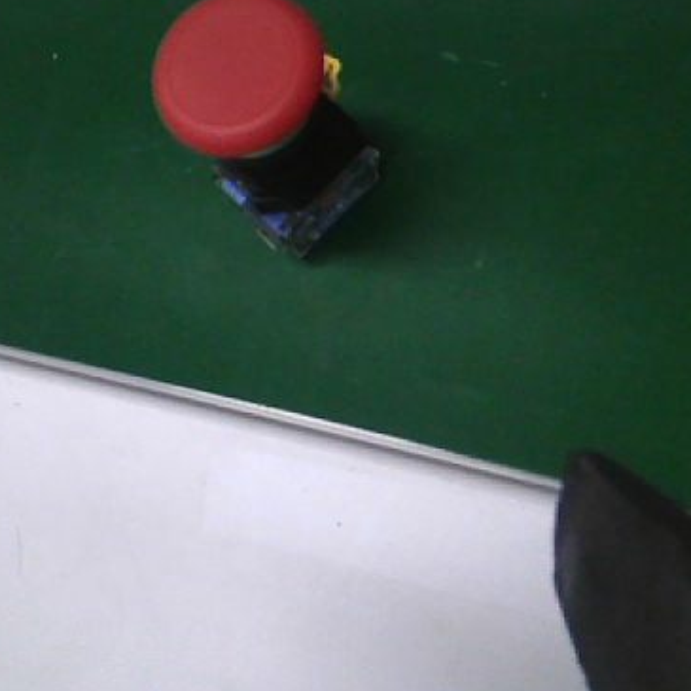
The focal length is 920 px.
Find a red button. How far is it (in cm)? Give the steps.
Position in the image: (237, 80)
Edge pixels: (154, 72), (322, 72)
Span in the image = 322 − 154 = 168 px
True span ≈ 3.4 cm
Depth = focal length × true span ÷ span in the image = 920 × 3.4 ÷ 168 = 18.6 cm
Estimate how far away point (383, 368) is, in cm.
23.9
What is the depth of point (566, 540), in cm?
11.4
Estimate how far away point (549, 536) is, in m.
0.28
